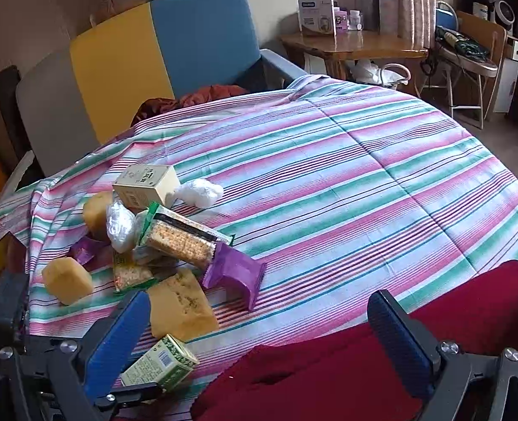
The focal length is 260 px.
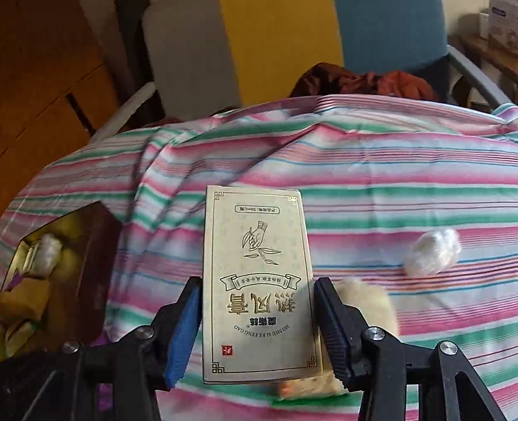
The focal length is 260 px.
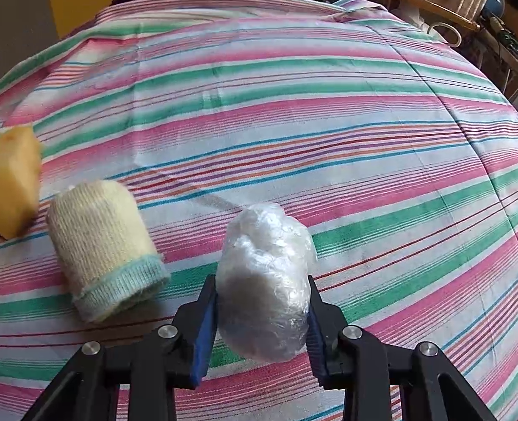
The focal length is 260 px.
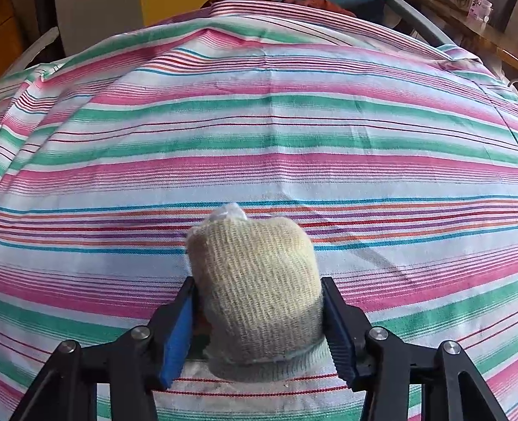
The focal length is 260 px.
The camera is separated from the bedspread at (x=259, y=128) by 194 mm.
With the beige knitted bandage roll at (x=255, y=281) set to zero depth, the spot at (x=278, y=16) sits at 164 mm.
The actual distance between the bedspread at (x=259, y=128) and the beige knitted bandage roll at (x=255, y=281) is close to 131 mm.
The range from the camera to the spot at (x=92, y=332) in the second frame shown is 231 mm.
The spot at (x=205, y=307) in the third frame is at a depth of 91 mm.
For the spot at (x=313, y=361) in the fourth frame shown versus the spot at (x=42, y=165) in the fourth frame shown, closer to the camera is the spot at (x=313, y=361) in the fourth frame shown.
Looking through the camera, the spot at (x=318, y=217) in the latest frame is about 158 mm away.
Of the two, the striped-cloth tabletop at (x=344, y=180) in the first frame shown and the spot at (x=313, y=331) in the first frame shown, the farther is the striped-cloth tabletop at (x=344, y=180) in the first frame shown.
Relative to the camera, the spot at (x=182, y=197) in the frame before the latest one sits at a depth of 165 mm.
